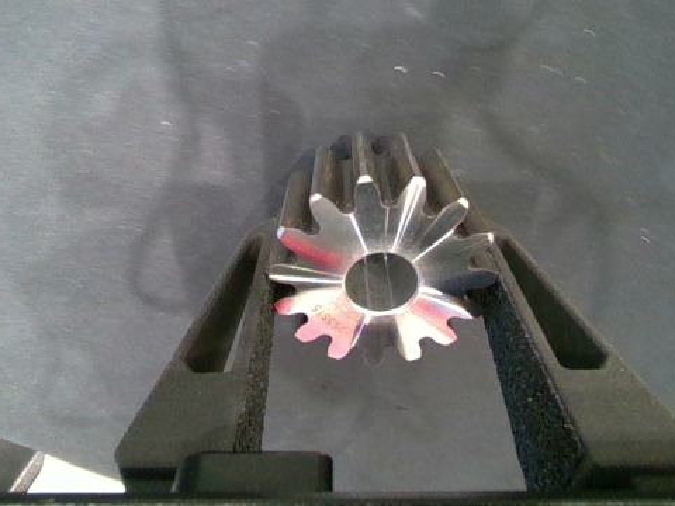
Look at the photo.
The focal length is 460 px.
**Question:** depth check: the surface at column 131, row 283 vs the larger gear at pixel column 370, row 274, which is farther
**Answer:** surface at column 131, row 283

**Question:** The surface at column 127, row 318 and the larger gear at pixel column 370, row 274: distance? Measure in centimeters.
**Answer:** 10

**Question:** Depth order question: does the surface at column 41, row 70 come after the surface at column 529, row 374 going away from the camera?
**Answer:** Yes.

